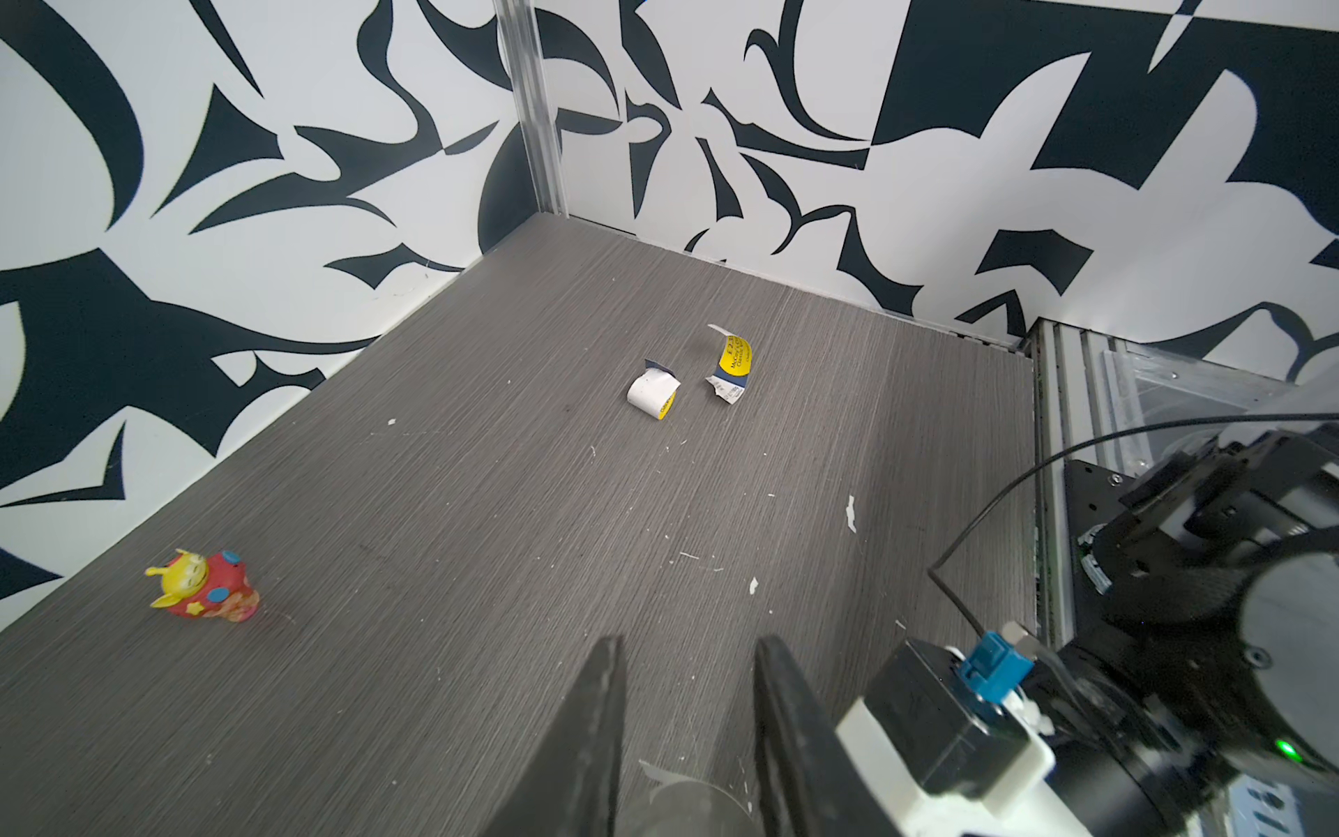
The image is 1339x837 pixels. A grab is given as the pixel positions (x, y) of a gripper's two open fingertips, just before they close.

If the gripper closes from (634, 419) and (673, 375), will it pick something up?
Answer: Yes

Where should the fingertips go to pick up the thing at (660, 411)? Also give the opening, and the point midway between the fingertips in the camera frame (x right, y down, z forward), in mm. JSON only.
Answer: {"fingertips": [[626, 385], [685, 409]], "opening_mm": 71, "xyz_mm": [-28, -5, 496]}

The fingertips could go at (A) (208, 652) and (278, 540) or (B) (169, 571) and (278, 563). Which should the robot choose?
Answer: B

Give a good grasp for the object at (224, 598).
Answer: [[160, 635], [251, 545]]

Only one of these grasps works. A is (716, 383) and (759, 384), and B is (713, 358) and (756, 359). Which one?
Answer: B

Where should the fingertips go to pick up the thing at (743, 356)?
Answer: [[711, 373], [757, 350]]

